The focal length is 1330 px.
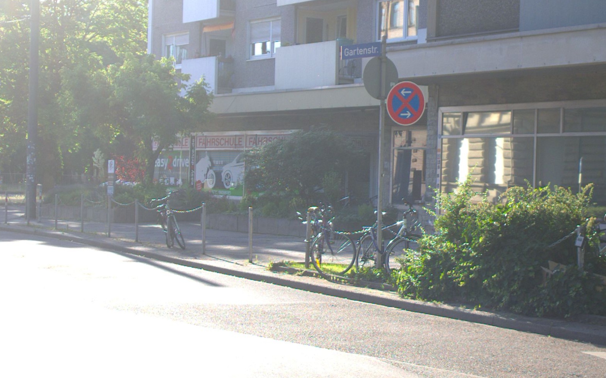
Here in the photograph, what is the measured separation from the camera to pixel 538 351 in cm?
1205

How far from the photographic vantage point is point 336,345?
12122mm

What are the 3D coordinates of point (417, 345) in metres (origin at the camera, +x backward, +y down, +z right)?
(-12.26, 1.44, 1.06)

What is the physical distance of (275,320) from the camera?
14219mm

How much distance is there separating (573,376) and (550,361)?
2.87 feet

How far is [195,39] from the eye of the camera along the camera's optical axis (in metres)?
50.6

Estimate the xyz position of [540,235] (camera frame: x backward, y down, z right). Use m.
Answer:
(-15.17, 0.53, 2.71)

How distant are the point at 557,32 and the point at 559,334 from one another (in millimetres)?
10982

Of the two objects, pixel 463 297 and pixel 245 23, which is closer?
pixel 463 297

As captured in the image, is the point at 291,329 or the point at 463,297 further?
the point at 463,297

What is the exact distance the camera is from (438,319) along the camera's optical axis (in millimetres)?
14893

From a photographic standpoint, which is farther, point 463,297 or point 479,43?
point 479,43

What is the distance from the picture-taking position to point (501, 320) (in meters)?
14.5

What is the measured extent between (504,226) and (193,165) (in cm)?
3617

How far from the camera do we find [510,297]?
1502cm

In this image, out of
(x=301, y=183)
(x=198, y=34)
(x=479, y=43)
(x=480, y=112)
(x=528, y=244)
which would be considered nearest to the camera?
(x=528, y=244)

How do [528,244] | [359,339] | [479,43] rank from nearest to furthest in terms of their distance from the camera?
[359,339], [528,244], [479,43]

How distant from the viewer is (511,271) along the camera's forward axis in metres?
15.0

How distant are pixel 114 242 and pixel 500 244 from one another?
15107 mm

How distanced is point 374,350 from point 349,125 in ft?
98.0

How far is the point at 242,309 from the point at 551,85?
1240cm

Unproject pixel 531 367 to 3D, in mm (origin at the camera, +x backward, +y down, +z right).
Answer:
(-11019, 1477, 1895)

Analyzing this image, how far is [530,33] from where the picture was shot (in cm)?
2411
